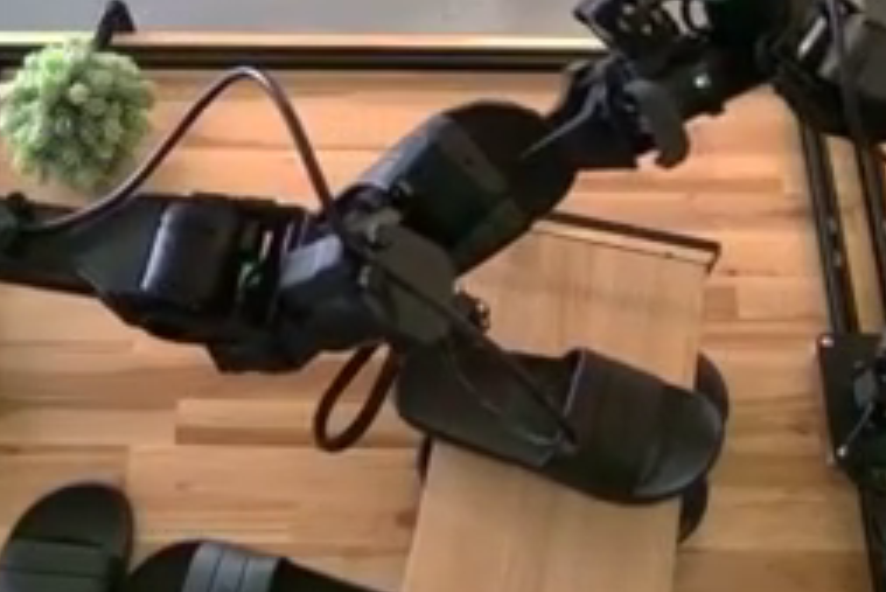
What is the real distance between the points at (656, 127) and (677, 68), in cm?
8.4
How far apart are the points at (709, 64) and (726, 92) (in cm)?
2.5
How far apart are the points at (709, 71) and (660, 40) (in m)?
0.04
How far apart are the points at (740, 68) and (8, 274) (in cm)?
49.2
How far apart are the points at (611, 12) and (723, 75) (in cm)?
8.9
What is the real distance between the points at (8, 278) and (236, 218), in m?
0.14
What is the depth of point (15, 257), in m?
0.60
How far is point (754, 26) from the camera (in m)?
0.73
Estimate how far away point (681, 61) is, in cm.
75.8
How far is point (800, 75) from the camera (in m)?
0.72
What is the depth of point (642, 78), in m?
0.69
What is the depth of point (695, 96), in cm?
76.0
